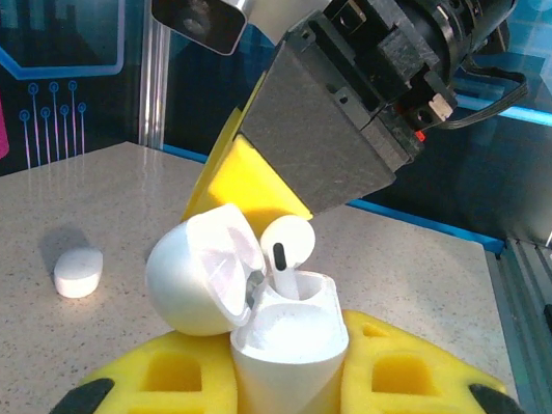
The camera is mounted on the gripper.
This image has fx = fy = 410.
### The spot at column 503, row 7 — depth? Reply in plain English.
Somewhere near 192 millimetres.

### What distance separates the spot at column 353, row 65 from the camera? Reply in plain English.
142 millimetres from the camera.

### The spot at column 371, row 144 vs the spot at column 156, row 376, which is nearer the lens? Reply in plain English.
The spot at column 156, row 376 sits closer.

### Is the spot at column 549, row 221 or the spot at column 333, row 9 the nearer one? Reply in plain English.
Closer: the spot at column 333, row 9

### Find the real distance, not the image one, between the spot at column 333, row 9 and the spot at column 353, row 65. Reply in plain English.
They're about 23 millimetres apart.

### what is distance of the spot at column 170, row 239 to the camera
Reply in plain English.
Maybe 68 millimetres.

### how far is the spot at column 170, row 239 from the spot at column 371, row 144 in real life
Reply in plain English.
Somewhere around 94 millimetres.

